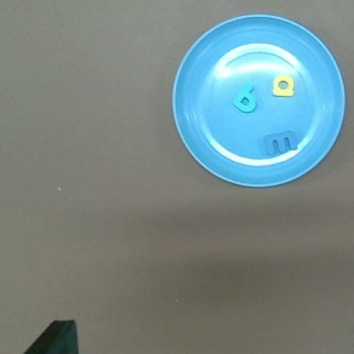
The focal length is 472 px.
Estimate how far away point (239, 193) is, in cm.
58.1
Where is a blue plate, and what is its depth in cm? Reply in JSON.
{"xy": [208, 118], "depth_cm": 56.3}
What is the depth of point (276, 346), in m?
0.60
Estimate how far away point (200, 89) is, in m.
0.56
